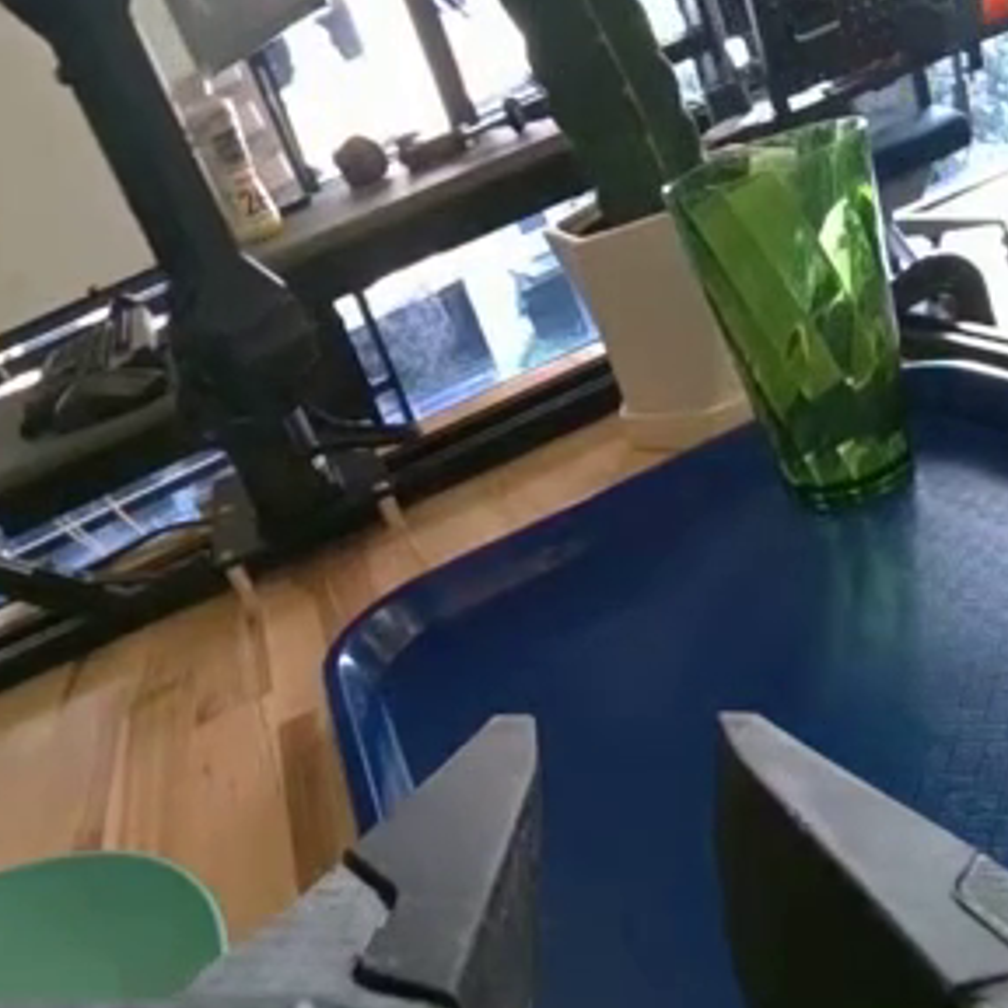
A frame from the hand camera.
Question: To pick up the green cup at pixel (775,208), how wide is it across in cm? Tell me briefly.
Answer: Looks like 7.4 centimetres.

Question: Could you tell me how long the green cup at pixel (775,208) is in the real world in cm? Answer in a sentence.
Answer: I make the green cup at pixel (775,208) about 16.7 centimetres.

